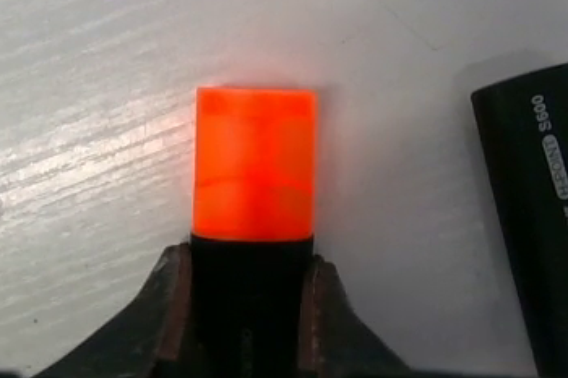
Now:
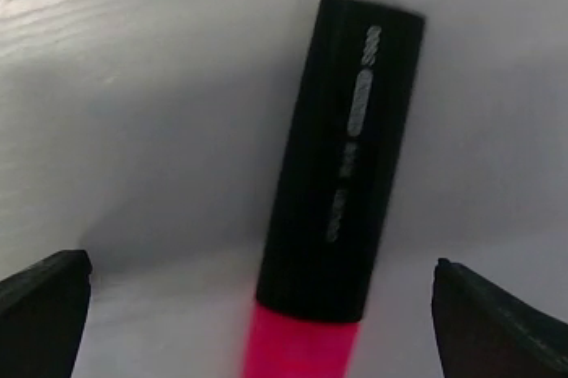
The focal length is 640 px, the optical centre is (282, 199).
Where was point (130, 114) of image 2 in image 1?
[355, 200]
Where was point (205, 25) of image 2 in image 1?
[423, 111]
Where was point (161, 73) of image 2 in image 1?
[383, 160]
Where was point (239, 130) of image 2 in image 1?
[459, 210]
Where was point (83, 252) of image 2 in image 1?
moved
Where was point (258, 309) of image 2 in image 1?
out of view
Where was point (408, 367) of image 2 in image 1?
out of view
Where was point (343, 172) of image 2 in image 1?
out of view
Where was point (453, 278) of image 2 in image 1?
on the gripper
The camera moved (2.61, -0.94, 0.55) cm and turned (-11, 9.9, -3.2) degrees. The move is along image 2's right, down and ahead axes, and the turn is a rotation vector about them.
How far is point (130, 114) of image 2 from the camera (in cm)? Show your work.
Same point in image 1: (355, 200)
Lens distortion: small
Corrected for the turn = (355, 200) rotated by (11, -9.9, 3.2) degrees = (247, 77)
Disparity in x = 247 − 130 = 117 px
Pixels from centre = 247 − 282 = -35 px
Depth = (focal length × move right − pixels from centre × move ahead) ÷ disparity = (640 × 2.61 − (-35) × 0.55) ÷ 117 = (1670.4 − (-19.25)) ÷ 117 = 1689.65 ÷ 117 = 14.4 cm
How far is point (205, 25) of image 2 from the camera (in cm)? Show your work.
Same point in image 1: (423, 111)
Lens distortion: small
Corrected for the turn = (423, 111) rotated by (11, -9.9, 3.2) degrees = (322, -10)
Disparity in x = 322 − 205 = 117 px
Pixels from centre = 322 − 282 = 40 px
Depth = (focal length × move right − pixels from centre × move ahead) ÷ disparity = (640 × 2.61 − 40 × 0.55) ÷ 117 = (1670.4 − 22) ÷ 117 = 1648.4 ÷ 117 = 14.1 cm
